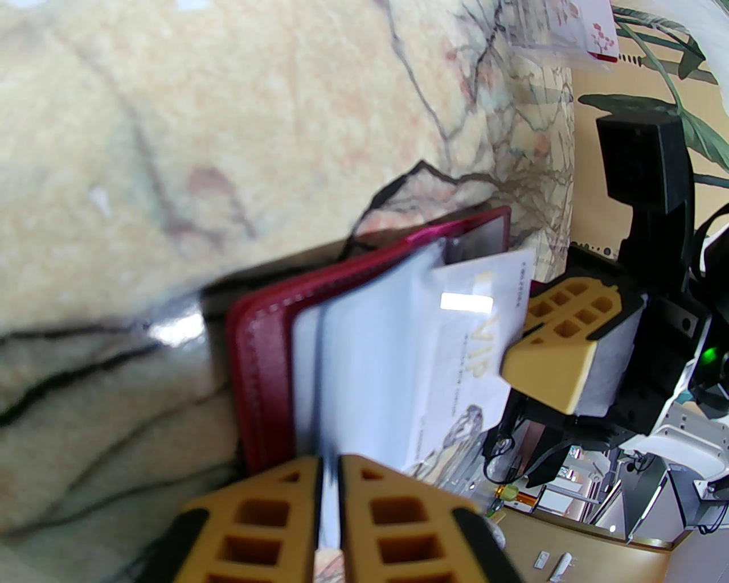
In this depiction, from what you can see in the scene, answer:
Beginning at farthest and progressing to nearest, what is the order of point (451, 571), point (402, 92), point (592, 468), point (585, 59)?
point (592, 468), point (585, 59), point (402, 92), point (451, 571)

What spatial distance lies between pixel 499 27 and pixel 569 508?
197.07 inches

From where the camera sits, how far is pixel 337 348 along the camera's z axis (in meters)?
0.084

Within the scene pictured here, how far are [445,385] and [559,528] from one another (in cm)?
350.7

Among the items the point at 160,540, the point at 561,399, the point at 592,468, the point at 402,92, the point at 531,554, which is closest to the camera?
the point at 160,540

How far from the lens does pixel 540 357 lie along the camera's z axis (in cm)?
12.8

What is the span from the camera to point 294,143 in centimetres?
7.1

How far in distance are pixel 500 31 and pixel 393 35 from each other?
11.6cm

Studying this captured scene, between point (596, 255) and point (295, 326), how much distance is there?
182 mm

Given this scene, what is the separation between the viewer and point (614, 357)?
12.2cm

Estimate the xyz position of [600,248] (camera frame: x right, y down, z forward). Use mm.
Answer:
(454, -53, 515)

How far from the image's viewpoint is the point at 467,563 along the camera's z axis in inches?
1.70

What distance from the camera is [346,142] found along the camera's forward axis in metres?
0.083

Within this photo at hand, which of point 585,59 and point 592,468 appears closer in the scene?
point 585,59

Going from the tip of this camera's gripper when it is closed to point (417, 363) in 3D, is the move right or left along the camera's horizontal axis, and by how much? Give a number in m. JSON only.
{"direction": "right", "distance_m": 0.033}

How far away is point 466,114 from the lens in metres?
0.129

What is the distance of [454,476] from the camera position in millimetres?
252

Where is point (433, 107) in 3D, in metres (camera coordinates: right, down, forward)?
(0.033, -0.055, 0.109)

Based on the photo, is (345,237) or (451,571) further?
(345,237)

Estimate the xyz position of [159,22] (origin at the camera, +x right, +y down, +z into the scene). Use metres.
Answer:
(-0.027, -0.040, 0.044)

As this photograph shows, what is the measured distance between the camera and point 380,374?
0.102 m

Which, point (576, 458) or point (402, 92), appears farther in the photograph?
point (576, 458)

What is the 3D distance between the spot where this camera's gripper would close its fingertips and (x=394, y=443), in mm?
40

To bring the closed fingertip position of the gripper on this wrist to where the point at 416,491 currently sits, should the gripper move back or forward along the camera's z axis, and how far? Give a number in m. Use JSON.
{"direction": "back", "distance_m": 0.024}

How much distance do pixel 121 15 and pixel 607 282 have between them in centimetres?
19.9

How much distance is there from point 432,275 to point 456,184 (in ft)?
0.139

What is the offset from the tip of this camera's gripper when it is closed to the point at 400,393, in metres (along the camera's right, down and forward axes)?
(0.027, -0.011, 0.022)
